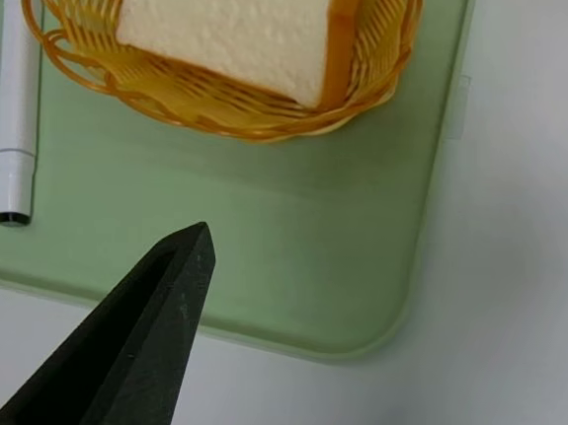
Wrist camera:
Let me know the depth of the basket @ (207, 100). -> The depth is 0.306 m.
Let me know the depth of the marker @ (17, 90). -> The depth is 0.360 m.
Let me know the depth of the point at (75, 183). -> The depth is 0.352 m.
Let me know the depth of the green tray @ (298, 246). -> The depth is 0.301 m.
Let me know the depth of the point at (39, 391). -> The depth is 0.088 m.
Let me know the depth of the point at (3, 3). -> The depth is 0.396 m.
